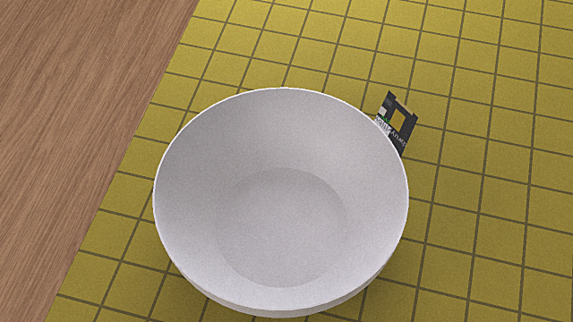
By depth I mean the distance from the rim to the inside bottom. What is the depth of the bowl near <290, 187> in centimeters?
Approximately 8.0 cm
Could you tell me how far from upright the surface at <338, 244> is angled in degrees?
Approximately 90°
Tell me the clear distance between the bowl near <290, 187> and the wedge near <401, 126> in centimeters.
Approximately 3.3 cm
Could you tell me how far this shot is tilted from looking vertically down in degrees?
Approximately 32°
